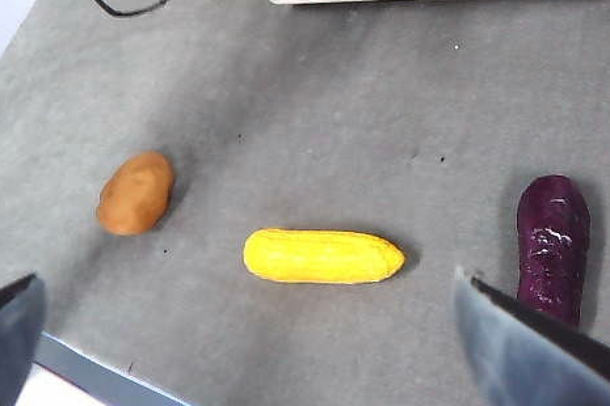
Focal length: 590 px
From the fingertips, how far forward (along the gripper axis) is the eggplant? Roughly 9.0 inches.
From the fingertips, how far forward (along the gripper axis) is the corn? Roughly 11.9 inches.
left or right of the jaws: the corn Right.
